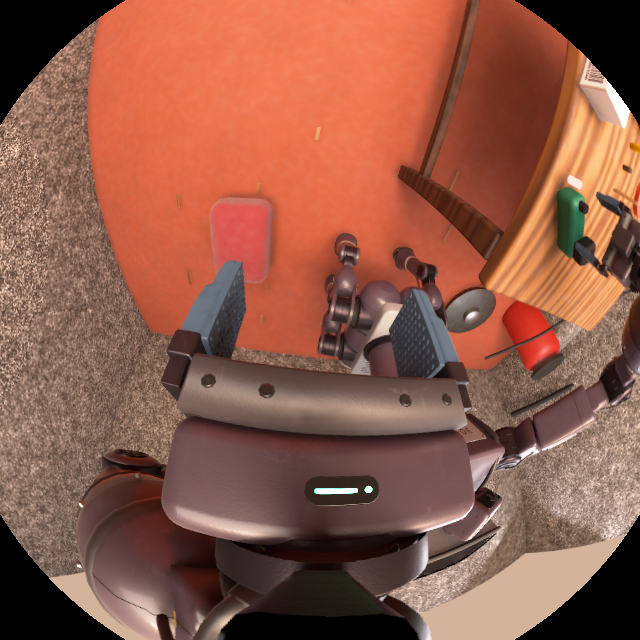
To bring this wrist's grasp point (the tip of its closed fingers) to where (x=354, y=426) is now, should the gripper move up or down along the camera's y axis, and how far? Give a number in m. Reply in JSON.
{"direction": "down", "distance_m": 0.042}

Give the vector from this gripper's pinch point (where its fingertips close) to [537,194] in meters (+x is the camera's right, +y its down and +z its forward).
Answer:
(0.378, -0.208, 0.086)

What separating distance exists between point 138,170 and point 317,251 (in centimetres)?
116.0

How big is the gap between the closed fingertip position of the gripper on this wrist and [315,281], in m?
1.248

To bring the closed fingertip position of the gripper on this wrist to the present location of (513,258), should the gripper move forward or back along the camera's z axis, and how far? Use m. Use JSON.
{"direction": "forward", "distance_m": 0.181}

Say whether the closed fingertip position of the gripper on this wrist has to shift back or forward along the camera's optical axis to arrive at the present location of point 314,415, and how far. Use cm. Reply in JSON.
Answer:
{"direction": "back", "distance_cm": 7.2}

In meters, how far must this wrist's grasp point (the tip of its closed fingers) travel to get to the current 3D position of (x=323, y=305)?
1.379

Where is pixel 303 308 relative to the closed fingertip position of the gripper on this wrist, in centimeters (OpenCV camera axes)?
(-11.5, -6.6, 140.1)

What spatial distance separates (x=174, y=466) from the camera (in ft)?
0.132

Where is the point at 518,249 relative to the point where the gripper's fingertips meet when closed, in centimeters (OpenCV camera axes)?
(37.4, -12.1, 16.5)

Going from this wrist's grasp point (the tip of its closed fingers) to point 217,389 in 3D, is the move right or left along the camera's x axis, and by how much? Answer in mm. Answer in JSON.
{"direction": "left", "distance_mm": 32}

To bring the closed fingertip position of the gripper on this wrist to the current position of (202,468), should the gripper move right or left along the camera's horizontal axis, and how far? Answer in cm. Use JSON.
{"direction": "left", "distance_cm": 3.2}

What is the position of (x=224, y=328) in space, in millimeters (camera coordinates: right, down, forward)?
(-43, 4, 96)

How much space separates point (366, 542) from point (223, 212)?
1.065m

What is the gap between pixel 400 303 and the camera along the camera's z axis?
2.584 ft

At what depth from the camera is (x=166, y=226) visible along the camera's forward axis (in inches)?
40.76

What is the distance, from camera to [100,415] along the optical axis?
101.6cm

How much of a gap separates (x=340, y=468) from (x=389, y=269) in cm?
133.4

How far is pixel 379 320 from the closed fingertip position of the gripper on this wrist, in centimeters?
63.1

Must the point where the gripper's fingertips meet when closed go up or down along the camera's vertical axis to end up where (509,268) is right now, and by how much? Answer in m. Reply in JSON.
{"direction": "up", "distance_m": 0.090}
